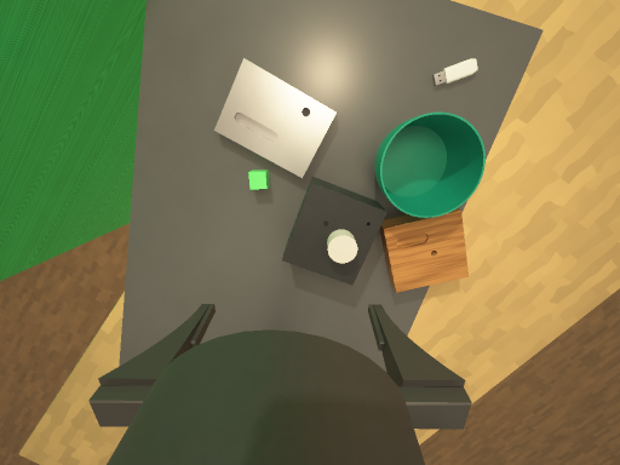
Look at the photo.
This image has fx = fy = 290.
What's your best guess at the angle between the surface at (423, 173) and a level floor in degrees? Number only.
0

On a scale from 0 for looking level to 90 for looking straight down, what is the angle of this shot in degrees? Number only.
72

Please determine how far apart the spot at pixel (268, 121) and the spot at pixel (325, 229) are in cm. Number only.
13.9

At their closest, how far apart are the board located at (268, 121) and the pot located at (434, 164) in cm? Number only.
6.0

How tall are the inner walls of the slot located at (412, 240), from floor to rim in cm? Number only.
0.4

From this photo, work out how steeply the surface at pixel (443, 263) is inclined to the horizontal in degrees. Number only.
0

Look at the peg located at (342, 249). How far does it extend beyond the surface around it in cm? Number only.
2.2

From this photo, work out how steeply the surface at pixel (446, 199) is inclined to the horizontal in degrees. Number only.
85

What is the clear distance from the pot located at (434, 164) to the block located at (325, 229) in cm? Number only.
1.0

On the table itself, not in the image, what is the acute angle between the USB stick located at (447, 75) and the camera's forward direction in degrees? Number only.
67

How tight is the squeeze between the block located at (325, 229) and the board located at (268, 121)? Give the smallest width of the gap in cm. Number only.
0.9

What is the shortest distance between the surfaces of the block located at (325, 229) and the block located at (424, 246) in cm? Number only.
1.2

